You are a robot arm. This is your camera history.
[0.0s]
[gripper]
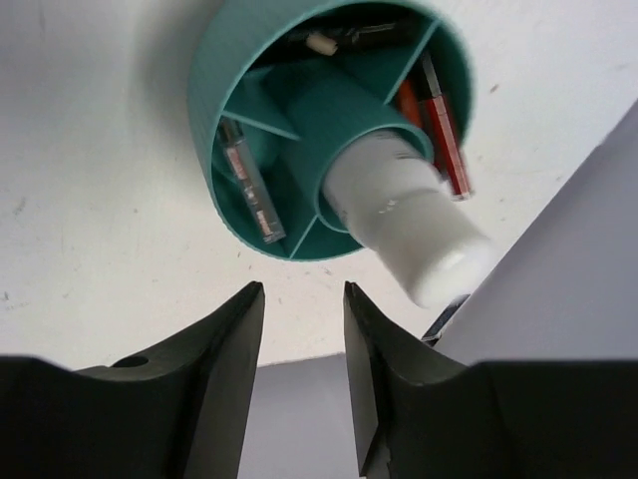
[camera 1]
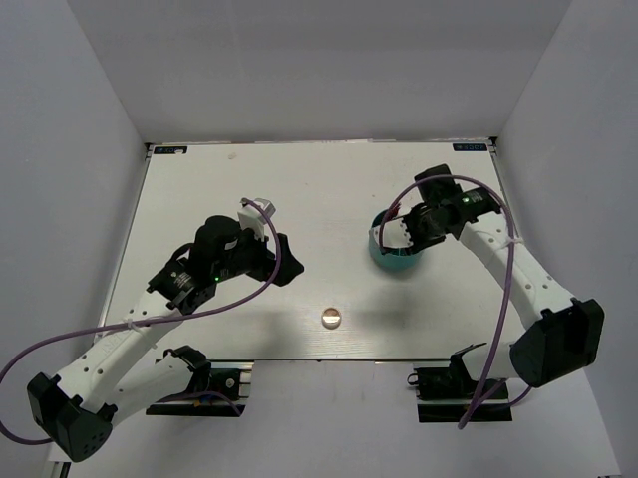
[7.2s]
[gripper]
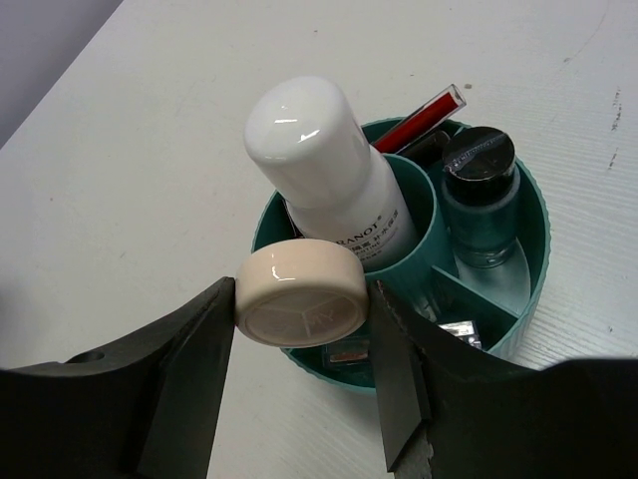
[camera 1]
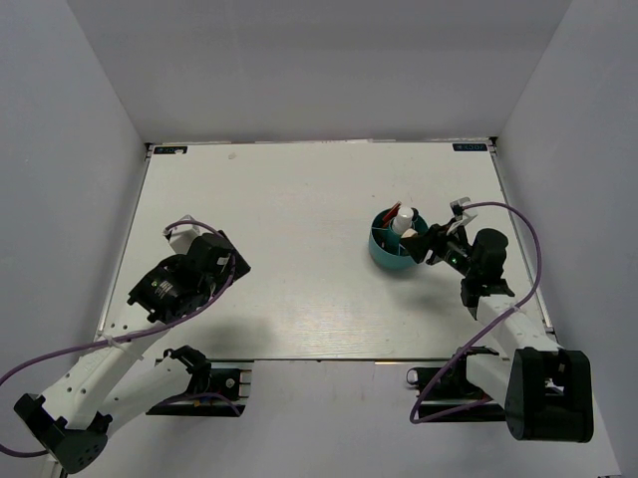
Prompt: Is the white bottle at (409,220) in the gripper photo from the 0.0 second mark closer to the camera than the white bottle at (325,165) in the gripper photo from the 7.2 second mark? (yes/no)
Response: No

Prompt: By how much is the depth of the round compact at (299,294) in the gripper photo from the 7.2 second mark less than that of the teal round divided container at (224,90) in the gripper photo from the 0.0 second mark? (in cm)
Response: 2.5 cm

